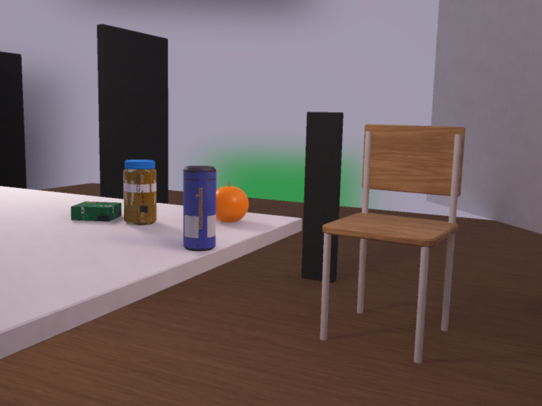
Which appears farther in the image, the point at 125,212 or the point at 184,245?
the point at 125,212

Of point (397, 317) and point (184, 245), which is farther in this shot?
point (397, 317)

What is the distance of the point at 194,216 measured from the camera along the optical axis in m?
0.898

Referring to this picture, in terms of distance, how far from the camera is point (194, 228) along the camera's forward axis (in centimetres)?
90.1

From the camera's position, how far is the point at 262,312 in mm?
2554

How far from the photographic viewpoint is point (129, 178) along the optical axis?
1095 mm

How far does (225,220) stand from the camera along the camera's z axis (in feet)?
3.756

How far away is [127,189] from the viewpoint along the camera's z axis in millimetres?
1100

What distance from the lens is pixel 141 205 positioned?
1101 millimetres

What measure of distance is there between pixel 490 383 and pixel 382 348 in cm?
41.2

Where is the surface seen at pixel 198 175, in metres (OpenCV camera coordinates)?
(-0.113, -0.043, 0.887)

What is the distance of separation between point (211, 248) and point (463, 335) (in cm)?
174.1

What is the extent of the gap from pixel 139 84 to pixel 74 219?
1844 mm

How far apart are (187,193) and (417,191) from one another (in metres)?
1.661

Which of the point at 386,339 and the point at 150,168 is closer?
the point at 150,168

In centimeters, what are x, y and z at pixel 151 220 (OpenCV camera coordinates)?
(-23.5, 3.4, 111.7)

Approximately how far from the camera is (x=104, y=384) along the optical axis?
183.3 centimetres
